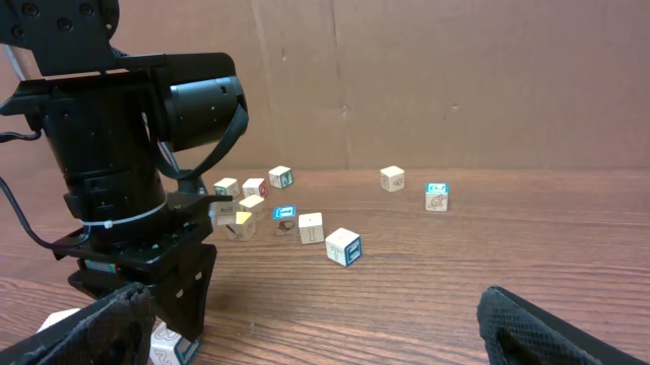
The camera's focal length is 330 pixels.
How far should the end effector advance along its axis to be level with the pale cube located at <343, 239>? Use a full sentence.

The axial distance from the jaws to the pale cube located at <343, 239> is 25.5 cm.

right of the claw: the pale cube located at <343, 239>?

yes

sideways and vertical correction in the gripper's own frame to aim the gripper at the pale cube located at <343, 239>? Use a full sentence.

The sideways and vertical offset from the gripper's axis to the pale cube located at <343, 239> is 2.4 cm to the right and 15.4 cm down.

